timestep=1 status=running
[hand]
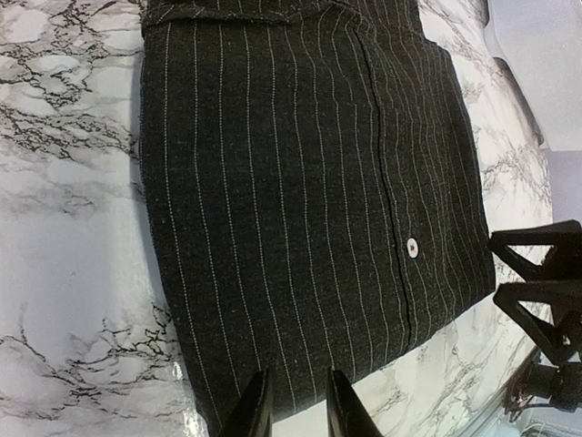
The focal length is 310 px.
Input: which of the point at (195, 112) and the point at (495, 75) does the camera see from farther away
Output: The point at (495, 75)
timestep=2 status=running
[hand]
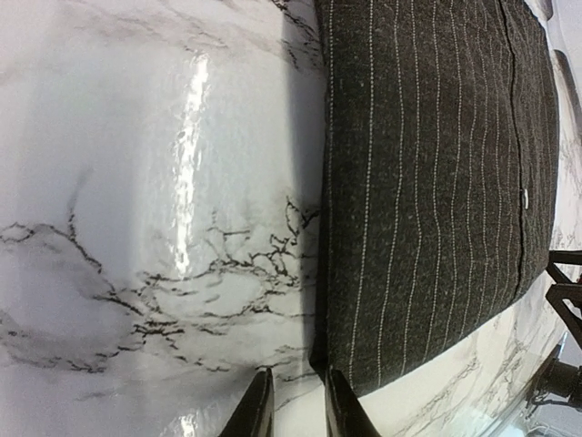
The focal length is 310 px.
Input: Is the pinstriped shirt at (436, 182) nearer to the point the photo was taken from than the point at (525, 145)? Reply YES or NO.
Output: YES
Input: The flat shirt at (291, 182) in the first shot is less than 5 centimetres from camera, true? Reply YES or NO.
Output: NO
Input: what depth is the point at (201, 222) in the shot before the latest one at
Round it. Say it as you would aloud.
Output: Eleven centimetres
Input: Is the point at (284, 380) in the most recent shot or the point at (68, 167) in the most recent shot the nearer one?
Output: The point at (68, 167) in the most recent shot
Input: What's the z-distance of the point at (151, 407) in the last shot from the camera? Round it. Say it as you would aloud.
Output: Eight centimetres
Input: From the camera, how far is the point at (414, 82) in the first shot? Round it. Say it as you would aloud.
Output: Nineteen centimetres
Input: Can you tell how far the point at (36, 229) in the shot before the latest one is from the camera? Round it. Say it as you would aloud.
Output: Ten centimetres
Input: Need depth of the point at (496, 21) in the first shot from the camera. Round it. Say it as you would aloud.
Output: Thirty-three centimetres
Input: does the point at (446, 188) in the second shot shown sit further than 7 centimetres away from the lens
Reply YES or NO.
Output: YES
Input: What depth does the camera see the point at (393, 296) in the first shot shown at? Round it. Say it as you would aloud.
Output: Sixteen centimetres
